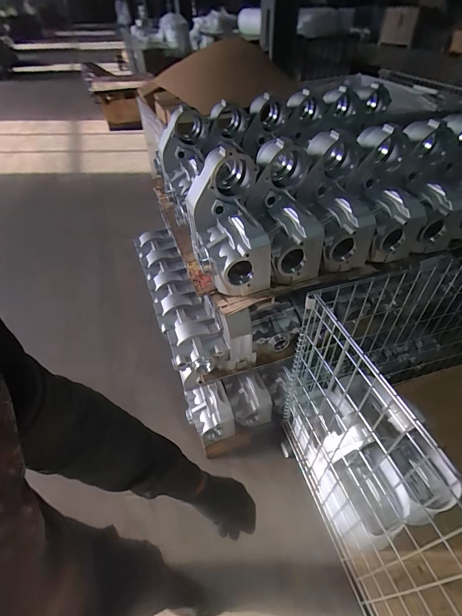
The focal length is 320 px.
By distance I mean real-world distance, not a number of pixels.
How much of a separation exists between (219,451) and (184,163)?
1181mm

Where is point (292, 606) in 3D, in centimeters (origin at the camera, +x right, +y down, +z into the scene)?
(19.6, 94.6, 102.4)

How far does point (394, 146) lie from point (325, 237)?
0.377 m

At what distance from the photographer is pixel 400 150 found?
92.8 cm

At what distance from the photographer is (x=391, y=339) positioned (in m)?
1.165

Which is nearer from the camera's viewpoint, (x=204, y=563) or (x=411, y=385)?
(x=204, y=563)

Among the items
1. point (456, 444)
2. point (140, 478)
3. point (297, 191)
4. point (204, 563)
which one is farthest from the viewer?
point (456, 444)

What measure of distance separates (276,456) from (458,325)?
0.873 meters

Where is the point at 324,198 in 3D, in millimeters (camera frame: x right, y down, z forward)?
(280, -328, 971)

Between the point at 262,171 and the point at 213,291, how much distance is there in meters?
0.359

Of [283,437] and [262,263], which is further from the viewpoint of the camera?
[283,437]

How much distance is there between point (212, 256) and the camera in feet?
2.856

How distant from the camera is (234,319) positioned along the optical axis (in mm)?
1032

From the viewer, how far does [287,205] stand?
94.4 centimetres

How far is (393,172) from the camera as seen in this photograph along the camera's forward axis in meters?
0.995

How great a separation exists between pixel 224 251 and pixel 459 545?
116.2 cm

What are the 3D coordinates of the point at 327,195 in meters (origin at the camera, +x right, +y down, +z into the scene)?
(0.289, -0.337, 0.970)

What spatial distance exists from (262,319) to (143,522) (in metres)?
0.869

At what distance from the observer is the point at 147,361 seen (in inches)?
73.60

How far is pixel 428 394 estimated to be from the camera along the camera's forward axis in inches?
54.71

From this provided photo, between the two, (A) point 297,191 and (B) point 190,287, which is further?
(B) point 190,287

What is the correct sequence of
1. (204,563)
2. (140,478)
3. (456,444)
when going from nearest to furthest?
(140,478), (204,563), (456,444)

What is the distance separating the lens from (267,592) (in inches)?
40.66
